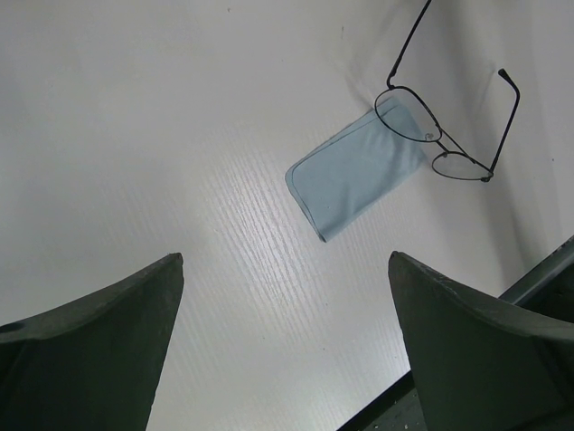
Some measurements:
Tell me the distance between the camera and pixel (x=119, y=86). (Unit: mm) A rough figure will do. Spell it out.
Answer: Two hundred twenty millimetres.
From the camera, how far is pixel (x=161, y=67), in mm? A rough figure will do. Spell it out.
Answer: Two hundred thirty-one millimetres.
Which of pixel (x=460, y=307) and pixel (x=289, y=120) is at the front, depth-wise?
Answer: Pixel (x=460, y=307).
